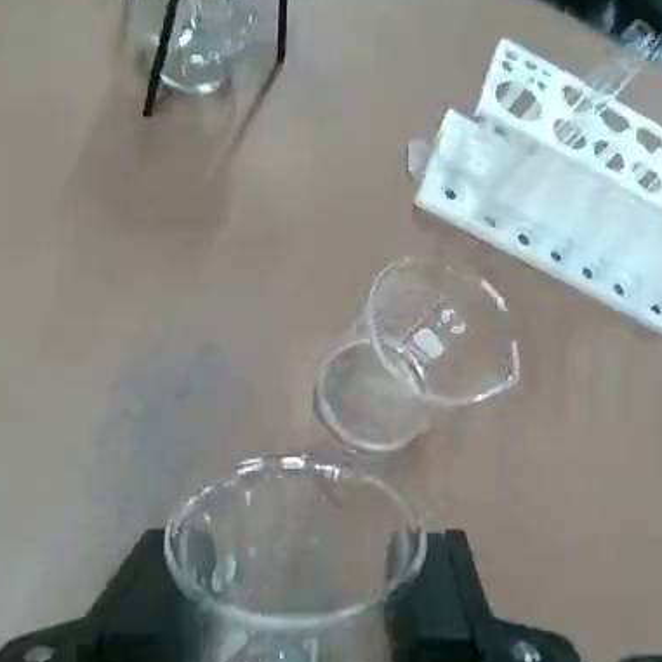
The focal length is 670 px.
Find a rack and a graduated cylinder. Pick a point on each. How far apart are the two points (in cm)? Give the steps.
Rack: pixel (596, 209), depth ≈ 45.6 cm
Graduated cylinder: pixel (419, 360), depth ≈ 41.5 cm
Difference in the image plane ≈ 16.1 cm
Depth difference = 45.6 - 41.5 = 4.1 cm
Distance = √(difference in the image plane² + depth difference²) = √(16.1² + 4.1²) = 16.6 cm
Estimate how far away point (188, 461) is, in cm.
34.8
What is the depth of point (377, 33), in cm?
53.3
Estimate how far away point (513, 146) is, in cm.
42.0
